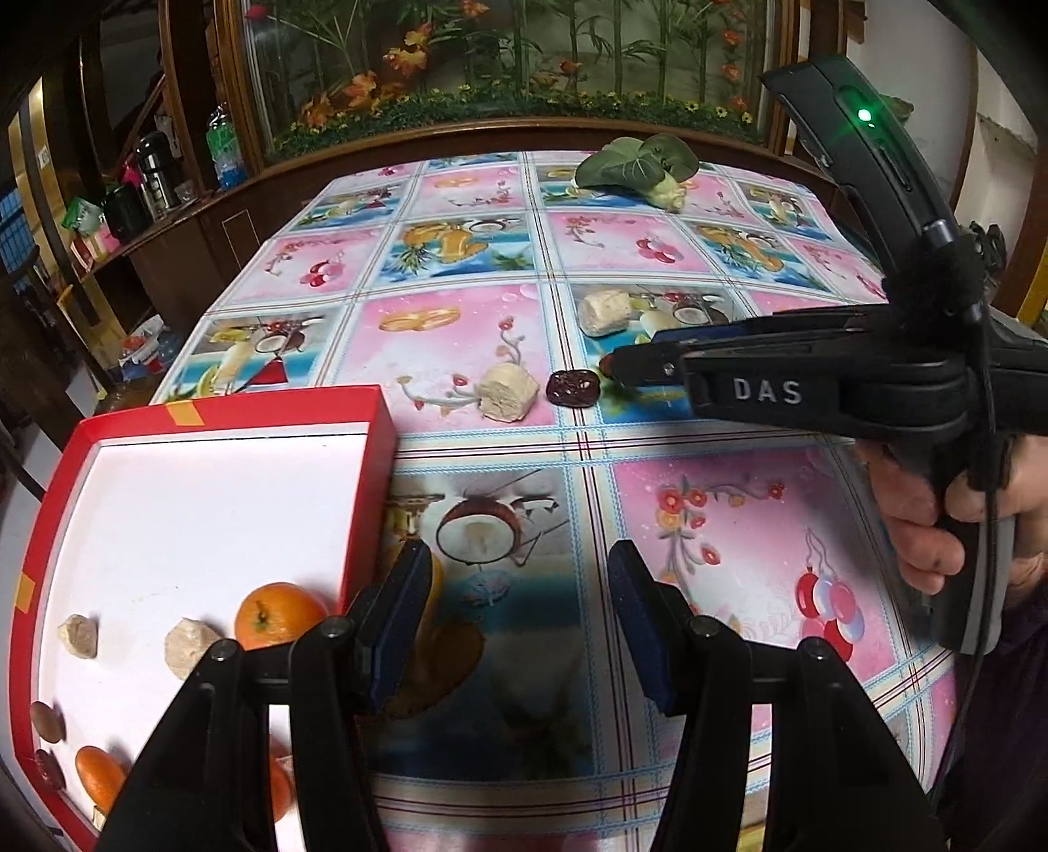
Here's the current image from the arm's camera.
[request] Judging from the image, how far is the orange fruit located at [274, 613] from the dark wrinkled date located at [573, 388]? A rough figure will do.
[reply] ~15 cm.
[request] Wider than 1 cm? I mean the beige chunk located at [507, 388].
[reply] Yes.
